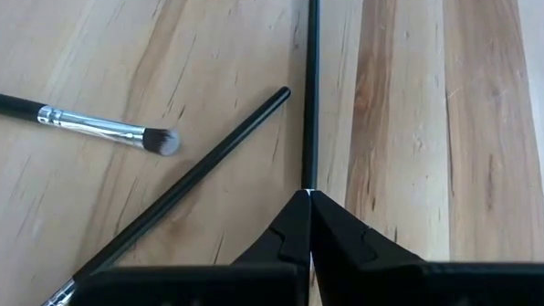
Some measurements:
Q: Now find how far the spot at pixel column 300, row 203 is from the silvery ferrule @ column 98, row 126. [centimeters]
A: 8.6 centimeters
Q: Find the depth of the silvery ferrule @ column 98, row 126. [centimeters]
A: 11.9 centimeters
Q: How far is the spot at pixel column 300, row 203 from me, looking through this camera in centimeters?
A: 9.2 centimeters
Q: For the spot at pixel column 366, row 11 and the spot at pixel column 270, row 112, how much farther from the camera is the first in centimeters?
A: 2.3 centimeters
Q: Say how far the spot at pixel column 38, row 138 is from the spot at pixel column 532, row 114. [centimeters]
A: 21.9 centimeters
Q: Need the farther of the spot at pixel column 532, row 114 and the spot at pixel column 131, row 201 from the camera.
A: the spot at pixel column 532, row 114
